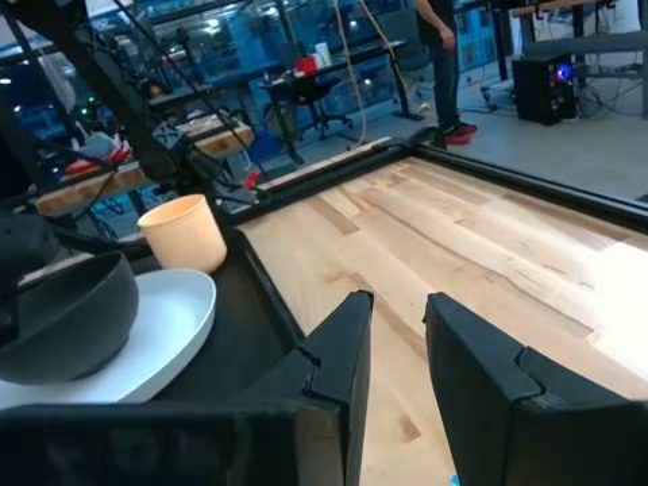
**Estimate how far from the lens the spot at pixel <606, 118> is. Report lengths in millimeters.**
3019 mm

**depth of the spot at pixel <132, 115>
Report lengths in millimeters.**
620 mm

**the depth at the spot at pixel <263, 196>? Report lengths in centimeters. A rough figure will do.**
76 cm

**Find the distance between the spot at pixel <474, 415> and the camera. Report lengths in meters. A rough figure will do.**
0.07 m

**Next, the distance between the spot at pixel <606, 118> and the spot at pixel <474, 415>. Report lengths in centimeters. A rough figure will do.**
371 cm

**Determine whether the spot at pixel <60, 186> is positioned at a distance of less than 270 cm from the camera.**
yes

